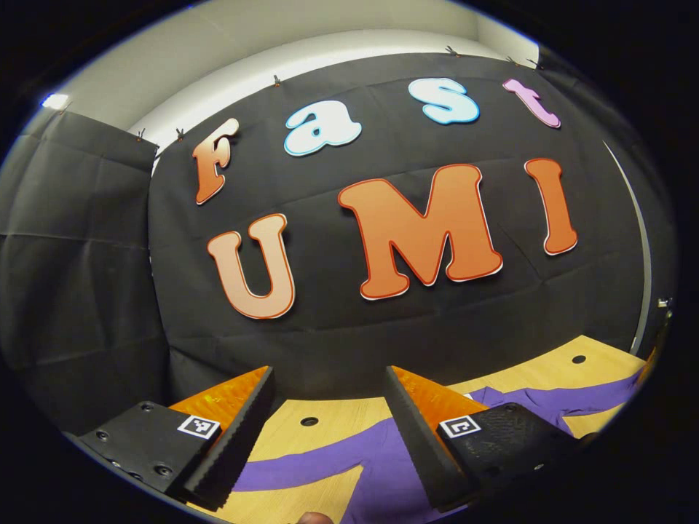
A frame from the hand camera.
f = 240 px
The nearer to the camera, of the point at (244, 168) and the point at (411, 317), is the point at (411, 317).
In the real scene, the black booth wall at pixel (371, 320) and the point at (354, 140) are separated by 58.7 cm, point to point.
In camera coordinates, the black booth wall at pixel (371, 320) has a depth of 61.2 cm.
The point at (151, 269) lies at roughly 72.8 cm from the camera.
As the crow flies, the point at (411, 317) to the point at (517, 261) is 34.5 cm.
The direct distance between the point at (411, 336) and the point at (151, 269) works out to 103.6 cm.
